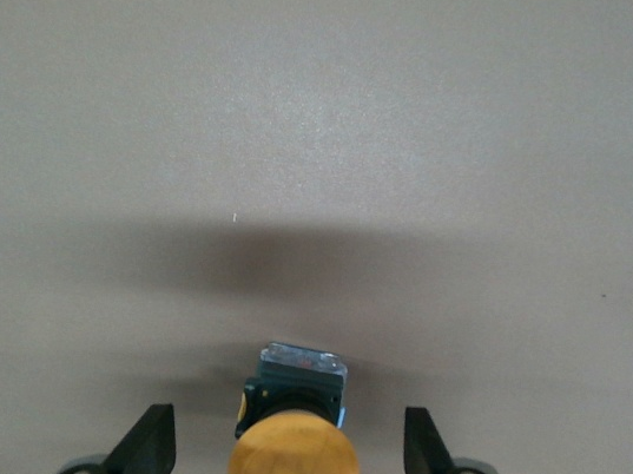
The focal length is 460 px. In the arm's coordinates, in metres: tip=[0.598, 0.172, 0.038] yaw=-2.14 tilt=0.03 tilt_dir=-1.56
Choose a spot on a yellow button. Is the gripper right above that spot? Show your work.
Yellow button: pixel (294, 471)
Spot straight below the gripper: (293, 423)
Offset right in the image: about 0.001 m
Offset up in the image: about 0.002 m
Image right, in the arm's axes = (cos(yaw), sin(yaw)) = (cos(-2.14), sin(-2.14)) = (-0.539, -0.842)
Image up, in the arm's axes = (-sin(yaw), cos(yaw)) = (0.842, -0.539)
Move = offset right * image right + offset up * image up = 0.001 * (-0.539, -0.842) + 0.002 * (0.842, -0.539) = (0.001, -0.002) m
New position = tip + move = (0.598, 0.172) + (0.001, -0.002) = (0.599, 0.170) m
Length of the move = sqrt(0.001^2 + (-0.002)^2) = 0.002 m
Lined up (within 0.02 m)? 0.002 < 0.02, so yes
